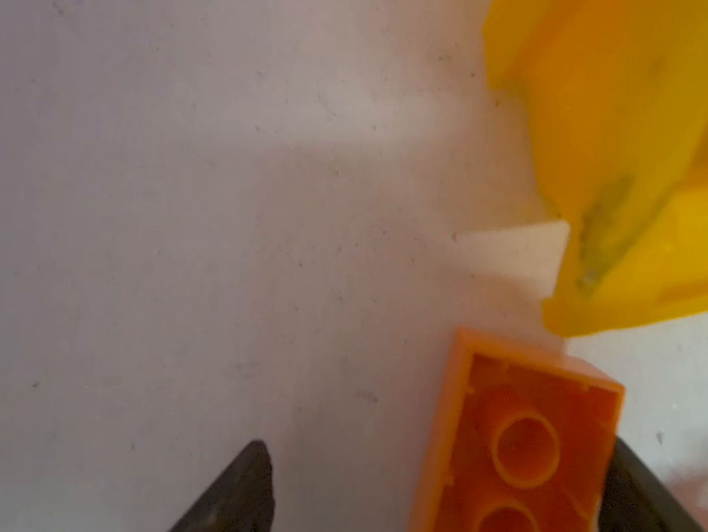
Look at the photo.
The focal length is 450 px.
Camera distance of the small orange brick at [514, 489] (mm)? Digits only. 89
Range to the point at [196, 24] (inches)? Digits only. 4.3
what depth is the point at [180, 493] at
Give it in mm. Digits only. 117
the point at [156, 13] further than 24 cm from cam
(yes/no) No
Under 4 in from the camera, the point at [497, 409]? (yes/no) Yes
